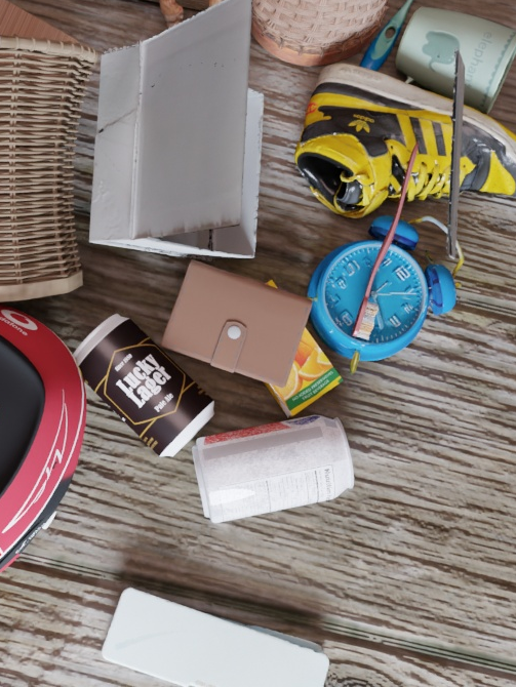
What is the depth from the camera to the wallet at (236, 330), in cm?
86.2
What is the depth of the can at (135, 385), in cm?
86.3
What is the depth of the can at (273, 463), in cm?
85.5
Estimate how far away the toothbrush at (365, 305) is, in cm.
85.0
